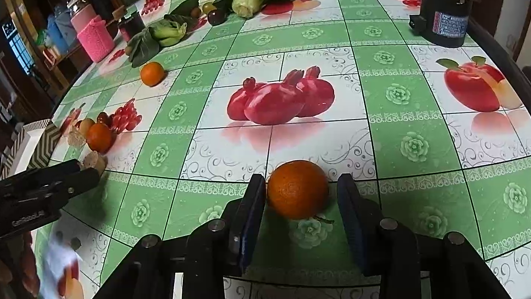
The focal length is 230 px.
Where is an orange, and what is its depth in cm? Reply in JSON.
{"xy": [297, 189], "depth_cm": 10.3}
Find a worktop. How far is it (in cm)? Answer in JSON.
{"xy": [415, 119], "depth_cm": 14.8}
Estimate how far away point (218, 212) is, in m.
0.129
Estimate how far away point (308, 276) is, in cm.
9.6
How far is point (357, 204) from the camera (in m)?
0.088
